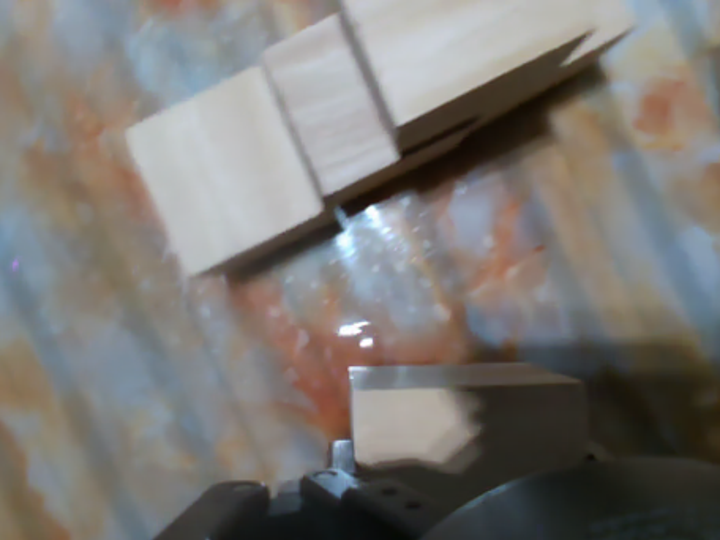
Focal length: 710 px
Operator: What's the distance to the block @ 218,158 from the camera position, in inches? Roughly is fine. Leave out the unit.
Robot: 11
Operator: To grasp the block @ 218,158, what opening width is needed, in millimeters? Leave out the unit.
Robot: 58
